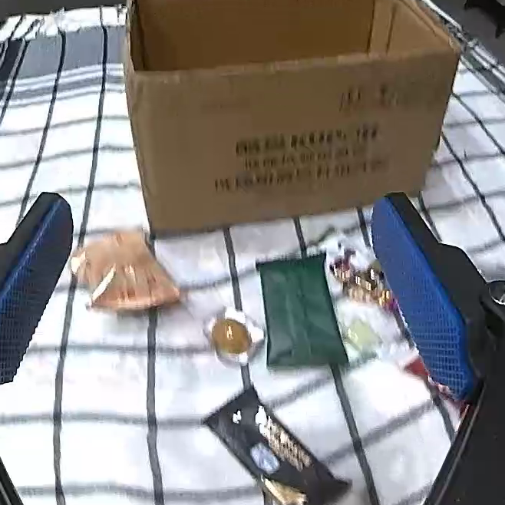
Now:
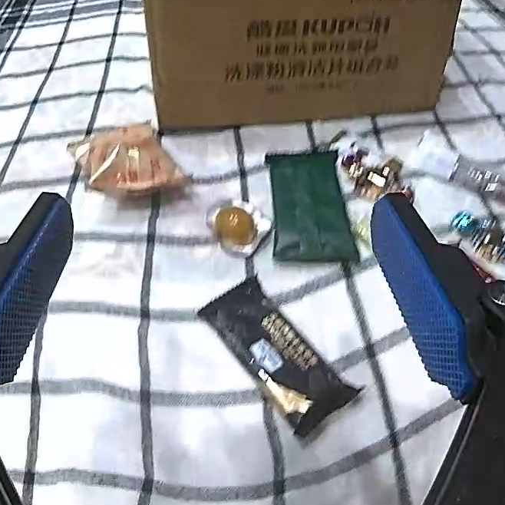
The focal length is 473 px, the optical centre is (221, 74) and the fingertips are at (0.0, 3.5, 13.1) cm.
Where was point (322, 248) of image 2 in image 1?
[313, 352]
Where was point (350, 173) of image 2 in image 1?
[338, 275]
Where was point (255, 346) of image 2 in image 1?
[254, 449]
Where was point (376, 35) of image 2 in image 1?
[364, 142]
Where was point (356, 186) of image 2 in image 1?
[344, 288]
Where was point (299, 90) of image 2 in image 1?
[287, 193]
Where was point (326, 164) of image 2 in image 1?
[315, 267]
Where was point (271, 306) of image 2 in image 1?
[267, 412]
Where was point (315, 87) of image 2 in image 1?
[303, 190]
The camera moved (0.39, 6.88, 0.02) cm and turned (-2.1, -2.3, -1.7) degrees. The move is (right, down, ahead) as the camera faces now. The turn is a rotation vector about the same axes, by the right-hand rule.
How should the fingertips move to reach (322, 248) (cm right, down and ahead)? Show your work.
Match in image 1: (313, 352)
Lens distortion: too large to triangulate
Depth: about 26.6 cm
Right of the camera: about 6.1 cm
Down from the camera: about 10.4 cm
From the fingertips = (right, down, depth) - fingertips = (6.1, 10.4, 26.6) - (0.0, 3.5, 13.1) = (6.1, 6.9, 13.5) cm
Between the fingers? no
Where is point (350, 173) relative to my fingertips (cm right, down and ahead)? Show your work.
Match in image 1: (338, 275)
Lens distortion: too large to triangulate
Depth: about 31.7 cm
Right of the camera: about 9.0 cm
Down from the camera: about 6.9 cm
From the fingertips = (right, down, depth) - fingertips = (9.0, 6.9, 31.7) - (0.0, 3.5, 13.1) = (9.0, 3.4, 18.6) cm
Between the fingers? no
